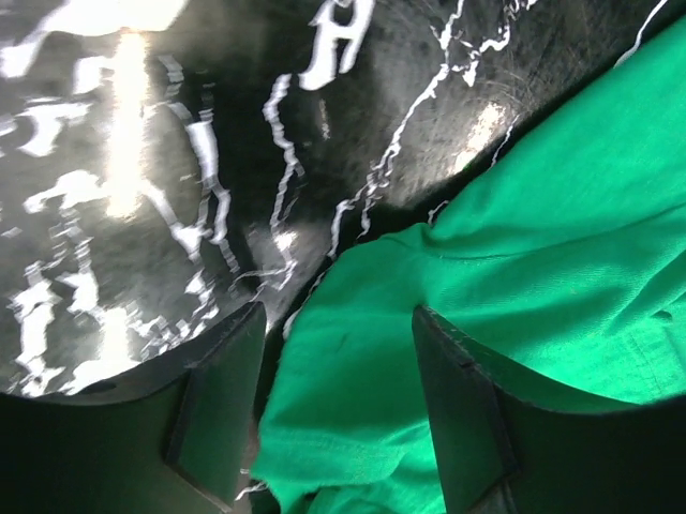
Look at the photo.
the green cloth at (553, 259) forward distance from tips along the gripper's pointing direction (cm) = 2.0
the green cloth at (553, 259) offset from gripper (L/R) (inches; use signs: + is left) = -3.2
